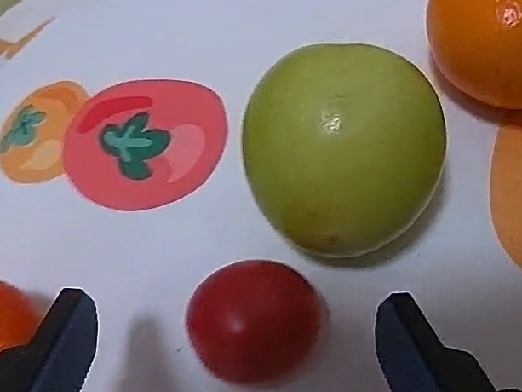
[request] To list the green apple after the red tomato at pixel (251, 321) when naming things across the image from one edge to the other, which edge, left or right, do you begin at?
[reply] Left
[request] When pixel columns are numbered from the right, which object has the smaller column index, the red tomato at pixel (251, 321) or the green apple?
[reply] The green apple
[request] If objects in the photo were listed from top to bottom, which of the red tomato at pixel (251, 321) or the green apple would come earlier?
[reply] The green apple
